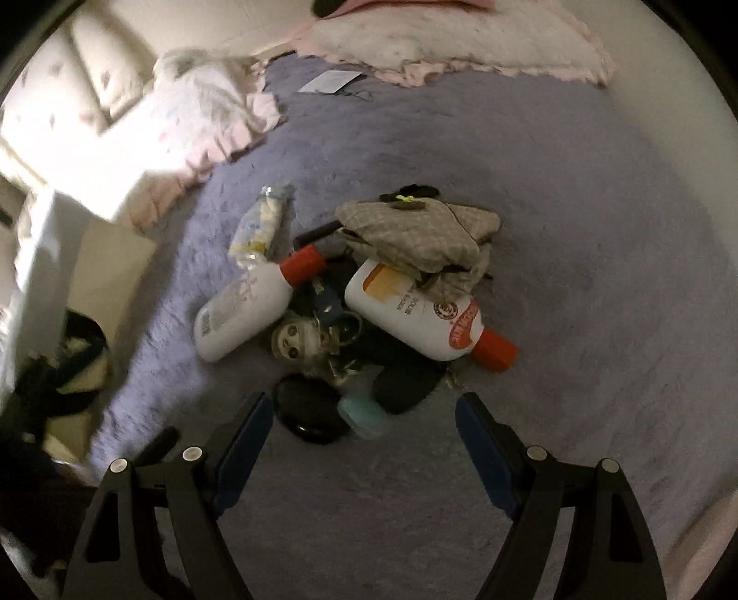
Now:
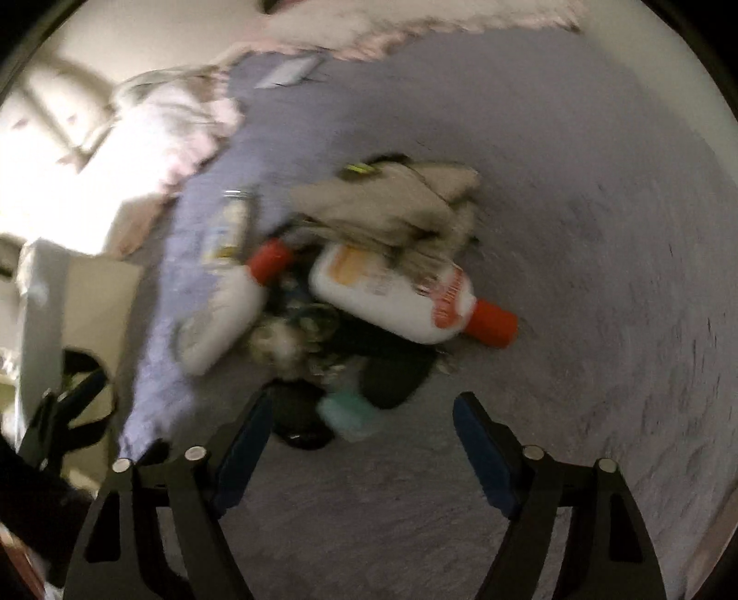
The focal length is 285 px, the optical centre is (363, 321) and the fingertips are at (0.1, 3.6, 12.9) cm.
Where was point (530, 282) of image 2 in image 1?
[528, 319]
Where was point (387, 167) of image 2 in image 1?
[430, 203]
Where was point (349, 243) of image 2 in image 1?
[385, 263]
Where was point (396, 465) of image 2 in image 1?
[397, 465]
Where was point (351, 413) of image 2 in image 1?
[363, 414]
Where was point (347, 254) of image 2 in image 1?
[379, 271]
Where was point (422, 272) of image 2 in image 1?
[446, 298]
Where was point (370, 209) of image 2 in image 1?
[413, 237]
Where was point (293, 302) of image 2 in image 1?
[322, 306]
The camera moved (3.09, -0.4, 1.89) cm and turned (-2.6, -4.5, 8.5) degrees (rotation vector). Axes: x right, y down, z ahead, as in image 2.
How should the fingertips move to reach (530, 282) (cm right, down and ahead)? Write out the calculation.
Same point in image 1: (528, 319)
Lens distortion: too large to triangulate
Estimated depth: about 16.7 cm
Right of the camera: about 11.2 cm
Down from the camera: about -2.6 cm
From the fingertips = (right, down, depth) - fingertips = (11.2, -2.6, 16.7) - (0.1, 3.6, 12.9) = (11.1, -6.2, 3.8) cm
Between the fingers? no
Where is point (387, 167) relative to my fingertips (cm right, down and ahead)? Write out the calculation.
Same point in image 1: (430, 203)
Lens distortion: large, but it has little effect on this depth
Without the rotation = (430, 203) rotated by (2.6, 4.5, -8.5) degrees = (436, 174)
Parallax in x = 436 - 387 = 49 px
Pixels from centre = 436 - 363 = 73 px
Depth = (focal length * move right - pixels from centre * move ahead) / parallax = (285 * 3.09 - 73 * 1.89) / 49 = (880.65 - 137.97) / 49 = 742.68 / 49 = 15.2 cm
Right of the camera: about 1.4 cm
Down from the camera: about -9.2 cm
From the fingertips = (right, down, depth) - fingertips = (1.4, -9.2, 15.2) - (0.1, 3.6, 12.9) = (1.3, -12.8, 2.3) cm
Between the fingers? no
